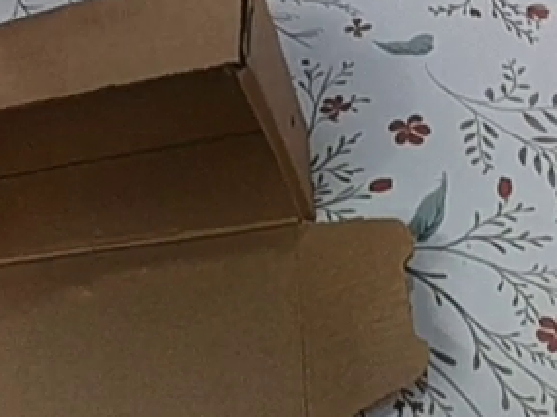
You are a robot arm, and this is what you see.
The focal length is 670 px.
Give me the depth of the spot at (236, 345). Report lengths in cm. Somewhere near 24.1 cm.
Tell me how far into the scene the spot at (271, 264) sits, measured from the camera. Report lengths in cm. The camera is 25.5 cm from the spot at (271, 264).
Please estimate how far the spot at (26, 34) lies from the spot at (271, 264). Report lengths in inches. Looks like 4.9 in.
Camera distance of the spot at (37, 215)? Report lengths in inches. I'd say 11.7 in.
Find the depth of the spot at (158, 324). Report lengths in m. I'd estimate 0.253 m.
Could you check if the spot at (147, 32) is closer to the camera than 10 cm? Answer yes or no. No.
